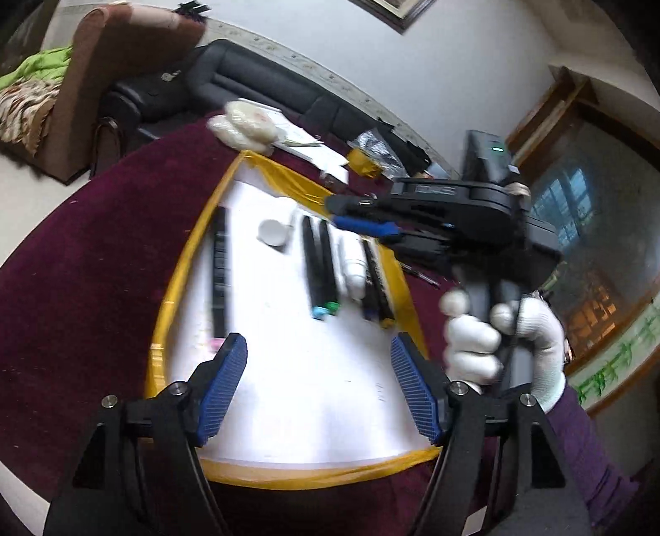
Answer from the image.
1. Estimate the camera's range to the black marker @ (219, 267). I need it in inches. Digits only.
7.1
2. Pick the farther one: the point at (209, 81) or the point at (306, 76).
point at (306, 76)
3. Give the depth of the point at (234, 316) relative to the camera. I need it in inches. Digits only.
6.9
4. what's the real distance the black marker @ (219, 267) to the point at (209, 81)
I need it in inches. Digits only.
59.1
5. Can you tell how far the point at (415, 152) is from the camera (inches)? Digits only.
63.9
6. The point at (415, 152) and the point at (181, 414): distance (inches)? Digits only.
74.8
